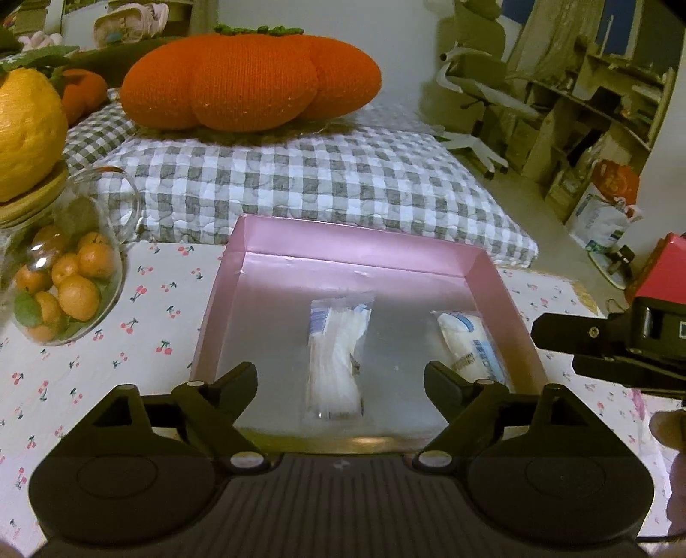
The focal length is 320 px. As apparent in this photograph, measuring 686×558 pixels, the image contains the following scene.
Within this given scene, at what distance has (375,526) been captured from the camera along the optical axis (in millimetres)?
42

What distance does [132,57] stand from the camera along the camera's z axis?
1.453 ft

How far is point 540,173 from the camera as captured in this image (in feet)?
6.03

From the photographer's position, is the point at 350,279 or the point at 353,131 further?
the point at 353,131

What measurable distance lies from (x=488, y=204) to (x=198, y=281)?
363mm

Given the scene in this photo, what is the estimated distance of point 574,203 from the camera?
139.7 cm

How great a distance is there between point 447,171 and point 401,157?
0.218ft

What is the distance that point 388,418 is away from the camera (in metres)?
0.21

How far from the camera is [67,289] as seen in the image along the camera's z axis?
19.1 centimetres

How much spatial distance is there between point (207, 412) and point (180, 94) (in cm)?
31.7

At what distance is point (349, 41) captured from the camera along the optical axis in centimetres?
157.6

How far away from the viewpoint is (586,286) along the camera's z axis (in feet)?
3.57

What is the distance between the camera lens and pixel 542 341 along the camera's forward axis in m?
0.13

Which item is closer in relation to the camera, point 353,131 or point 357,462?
point 357,462

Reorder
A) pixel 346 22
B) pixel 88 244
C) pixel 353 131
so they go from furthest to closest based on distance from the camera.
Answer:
pixel 346 22 → pixel 353 131 → pixel 88 244

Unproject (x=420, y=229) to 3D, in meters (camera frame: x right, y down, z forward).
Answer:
(0.092, -0.071, 0.352)

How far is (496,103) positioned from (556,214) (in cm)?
73.8

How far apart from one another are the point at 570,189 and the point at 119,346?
2.04 meters

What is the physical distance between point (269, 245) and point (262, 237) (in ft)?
0.04

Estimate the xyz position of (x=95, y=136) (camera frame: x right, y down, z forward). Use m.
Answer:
(-0.398, -0.252, 0.358)

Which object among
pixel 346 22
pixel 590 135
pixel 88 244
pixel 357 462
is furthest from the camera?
pixel 346 22

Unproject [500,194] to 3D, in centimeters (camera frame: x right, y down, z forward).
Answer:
(86.8, -52.5, 152.1)

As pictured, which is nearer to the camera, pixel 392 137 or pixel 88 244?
pixel 88 244
